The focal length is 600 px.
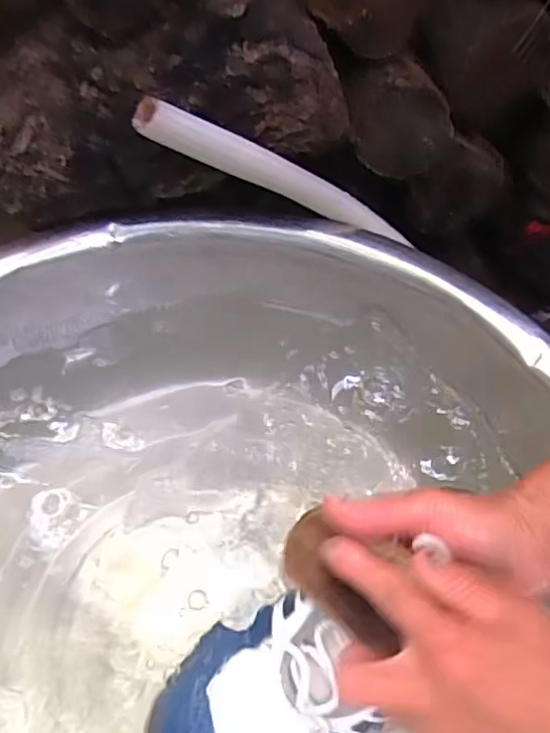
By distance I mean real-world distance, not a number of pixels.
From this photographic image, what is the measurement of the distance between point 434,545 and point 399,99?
0.353m

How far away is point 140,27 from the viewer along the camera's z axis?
41.4cm

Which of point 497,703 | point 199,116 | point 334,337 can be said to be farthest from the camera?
point 334,337

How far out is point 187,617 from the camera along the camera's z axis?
418 millimetres

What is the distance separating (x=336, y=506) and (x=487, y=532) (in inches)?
3.30

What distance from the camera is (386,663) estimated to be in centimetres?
28.8

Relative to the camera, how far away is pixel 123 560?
448 mm

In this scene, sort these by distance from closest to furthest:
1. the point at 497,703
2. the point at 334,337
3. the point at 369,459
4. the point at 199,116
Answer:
the point at 497,703 < the point at 199,116 < the point at 369,459 < the point at 334,337

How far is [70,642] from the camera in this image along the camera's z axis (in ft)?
1.346

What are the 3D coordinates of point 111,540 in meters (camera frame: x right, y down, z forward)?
(-0.124, 0.133, 0.457)

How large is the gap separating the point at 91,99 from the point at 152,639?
0.377 m

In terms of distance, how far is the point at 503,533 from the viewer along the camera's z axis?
0.322 m

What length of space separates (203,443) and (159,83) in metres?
0.265

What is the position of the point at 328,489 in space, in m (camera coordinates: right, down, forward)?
(0.041, 0.094, 0.454)

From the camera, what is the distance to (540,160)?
588 millimetres

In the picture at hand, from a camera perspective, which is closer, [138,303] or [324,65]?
[324,65]

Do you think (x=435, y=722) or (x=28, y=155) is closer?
(x=435, y=722)

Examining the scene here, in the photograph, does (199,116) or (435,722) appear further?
(199,116)

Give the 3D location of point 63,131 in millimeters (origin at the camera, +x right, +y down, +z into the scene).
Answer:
(-152, -169, 439)

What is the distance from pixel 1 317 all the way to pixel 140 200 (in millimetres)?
159

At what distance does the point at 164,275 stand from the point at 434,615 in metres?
0.375

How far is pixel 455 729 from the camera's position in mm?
261

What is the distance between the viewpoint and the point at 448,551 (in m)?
0.317
